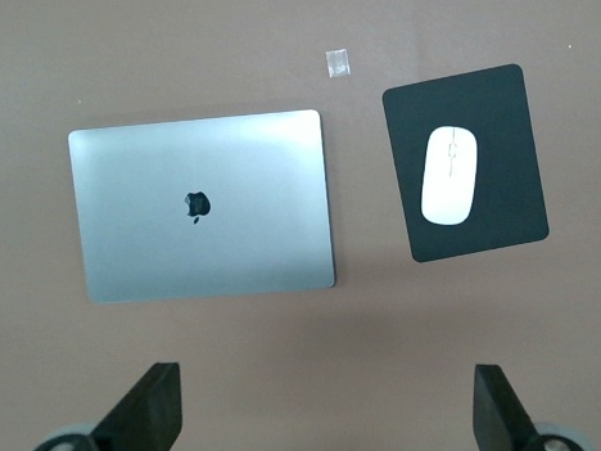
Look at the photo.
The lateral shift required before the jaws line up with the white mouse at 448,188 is 11.4 centimetres to the right.
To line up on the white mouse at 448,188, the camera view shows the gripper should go up.
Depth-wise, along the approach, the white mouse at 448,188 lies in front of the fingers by 42.3 centimetres.
